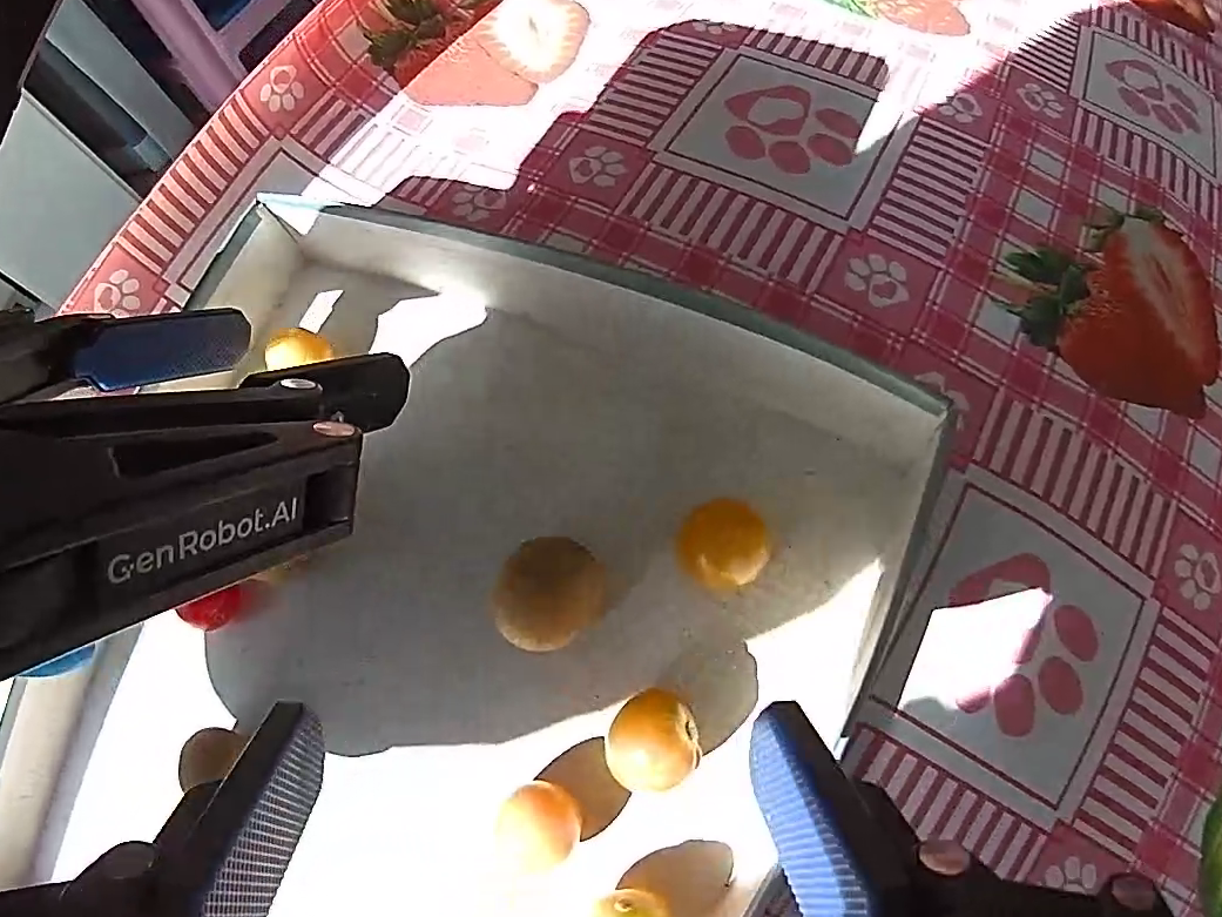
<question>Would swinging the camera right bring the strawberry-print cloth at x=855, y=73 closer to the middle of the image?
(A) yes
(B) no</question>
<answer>(A) yes</answer>
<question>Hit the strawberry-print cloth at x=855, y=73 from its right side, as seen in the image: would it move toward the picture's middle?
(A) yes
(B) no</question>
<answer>(A) yes</answer>
